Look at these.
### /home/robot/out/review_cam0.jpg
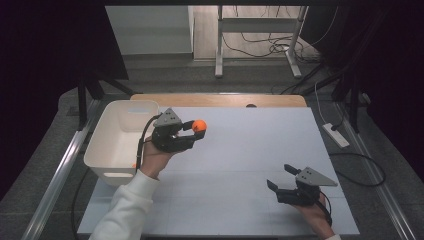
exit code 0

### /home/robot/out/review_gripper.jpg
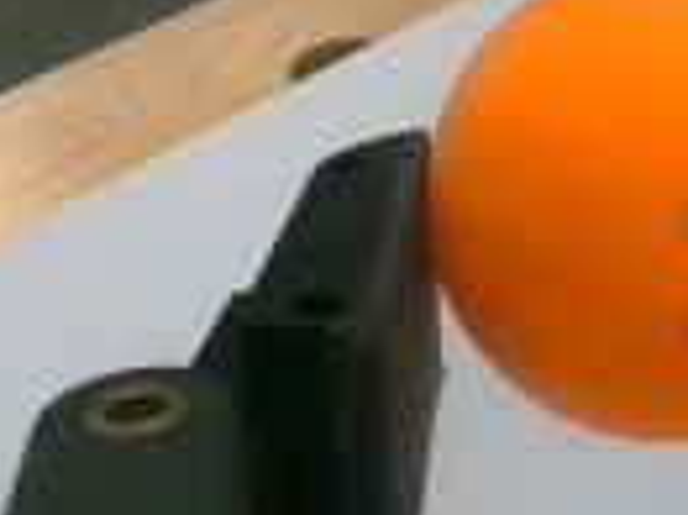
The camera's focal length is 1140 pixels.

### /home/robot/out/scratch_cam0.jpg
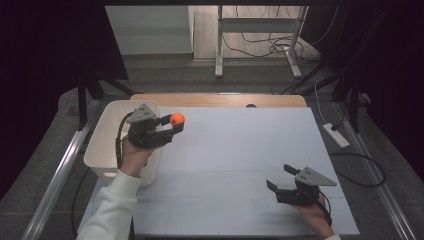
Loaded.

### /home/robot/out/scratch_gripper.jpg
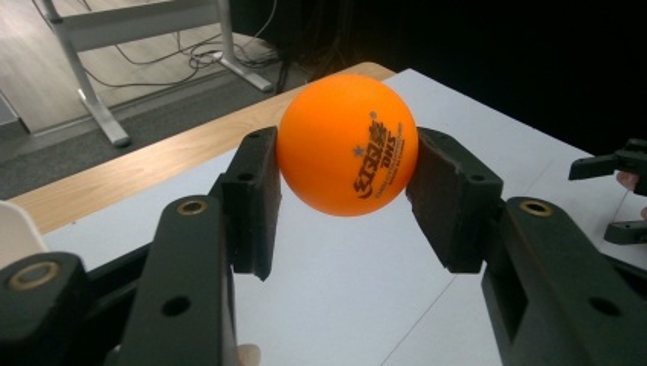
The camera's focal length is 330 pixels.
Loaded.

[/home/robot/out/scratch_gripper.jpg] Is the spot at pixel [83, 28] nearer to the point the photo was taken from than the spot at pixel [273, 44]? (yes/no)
yes
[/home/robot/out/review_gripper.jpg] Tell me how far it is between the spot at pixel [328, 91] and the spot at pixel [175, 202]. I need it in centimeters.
around 8.2 centimeters
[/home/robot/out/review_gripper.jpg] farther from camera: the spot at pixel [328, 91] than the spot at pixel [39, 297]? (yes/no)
yes
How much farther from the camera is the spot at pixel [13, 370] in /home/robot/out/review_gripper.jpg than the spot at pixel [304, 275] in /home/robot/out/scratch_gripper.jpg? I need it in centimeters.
4.9 centimeters
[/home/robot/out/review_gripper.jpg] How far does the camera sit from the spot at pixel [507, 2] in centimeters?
around 50.8 centimeters
